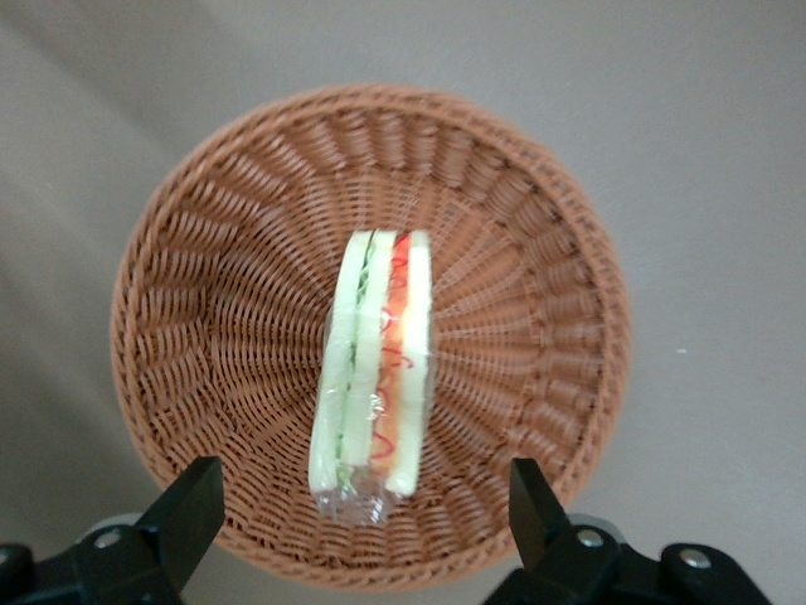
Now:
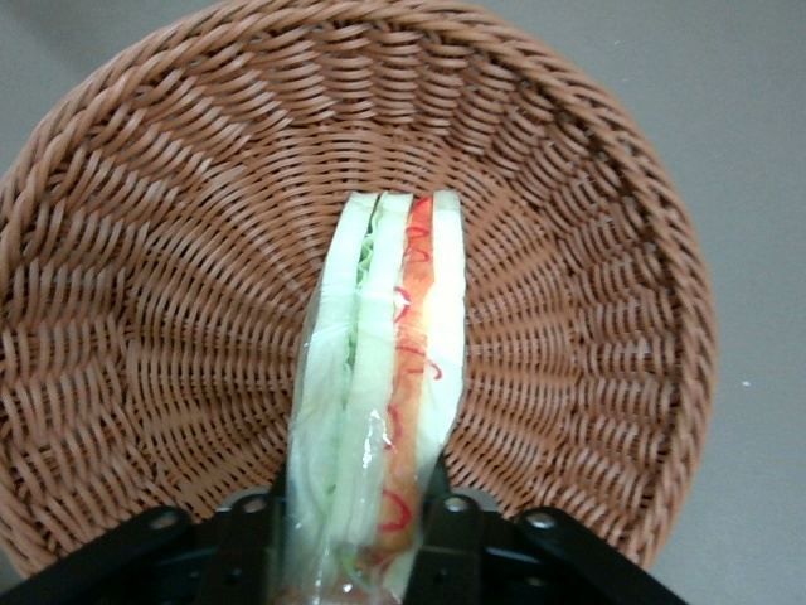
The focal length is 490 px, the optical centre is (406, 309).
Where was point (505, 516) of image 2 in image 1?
[486, 454]
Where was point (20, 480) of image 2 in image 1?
[156, 431]
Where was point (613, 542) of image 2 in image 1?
[557, 470]
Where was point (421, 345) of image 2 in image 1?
[399, 347]
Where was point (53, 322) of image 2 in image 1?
[164, 326]
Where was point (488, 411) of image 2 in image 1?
[468, 378]
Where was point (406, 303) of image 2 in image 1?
[389, 318]
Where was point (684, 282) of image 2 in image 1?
[605, 284]
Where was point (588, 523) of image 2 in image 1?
[542, 457]
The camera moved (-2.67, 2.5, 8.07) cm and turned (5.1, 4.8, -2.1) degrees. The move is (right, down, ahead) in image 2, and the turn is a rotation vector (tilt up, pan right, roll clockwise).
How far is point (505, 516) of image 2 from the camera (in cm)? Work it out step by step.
Same point in image 1: (486, 454)
Lens distortion: small
Without the rotation = (486, 454) rotated by (-5.1, -4.8, 2.1) degrees = (440, 503)
Parallax in x = 440 - 505 = -65 px
Pixels from centre = 440 - 406 = 34 px
Depth = (focal length · move right - pixels from centre · move ahead) / parallax = (490 · (-2.67) - 34 · 8.07) / (-65) = (-1308.3 - 274.38) / (-65) = -1582.68 / (-65) = 24.3 cm
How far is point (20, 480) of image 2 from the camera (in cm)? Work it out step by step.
Same point in image 1: (156, 431)
Lens distortion: small
Without the rotation = (156, 431) rotated by (-5.1, -4.8, 2.1) degrees = (89, 475)
Parallax in x = 89 - 20 = 69 px
Pixels from centre = 89 - 406 = -317 px
Depth = (focal length · move right - pixels from centre · move ahead) / parallax = (490 · (-2.67) - (-317) · 8.07) / 69 = (-1308.3 - (-2558.19)) / 69 = 1249.89 / 69 = 18.1 cm
